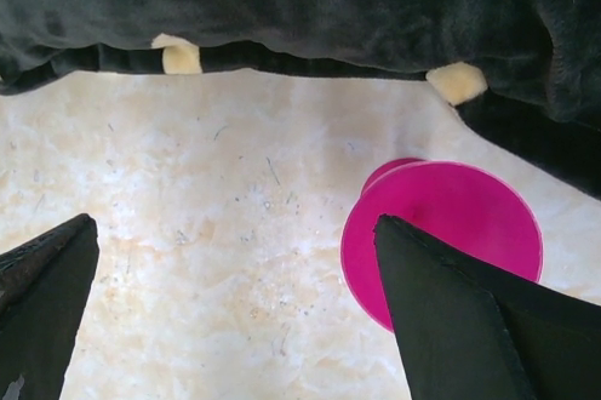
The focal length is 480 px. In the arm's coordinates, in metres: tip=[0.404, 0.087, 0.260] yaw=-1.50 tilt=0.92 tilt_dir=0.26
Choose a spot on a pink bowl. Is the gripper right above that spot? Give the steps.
Pink bowl: pixel (457, 203)
Spot straight below the gripper: (314, 190)
Gap right in the image ≈ 0.078 m
Gap up in the image ≈ 0.002 m
Image right, in the arm's axes = (cos(yaw), sin(yaw)) = (cos(-1.50), sin(-1.50)) = (0.071, -0.997)
Image up, in the arm's axes = (-sin(yaw), cos(yaw)) = (0.997, 0.071)
Move = gap right × image right + gap up × image up = 0.078 × (0.071, -0.997) + 0.002 × (0.997, 0.071) = (0.008, -0.078) m
Goal = tip + move = (0.404, 0.087) + (0.008, -0.078) = (0.412, 0.009) m
Length of the move = √(0.008² + (-0.078)²) = 0.078 m
Lined up (within 0.02 m)? 0.078 ≥ 0.02, so no
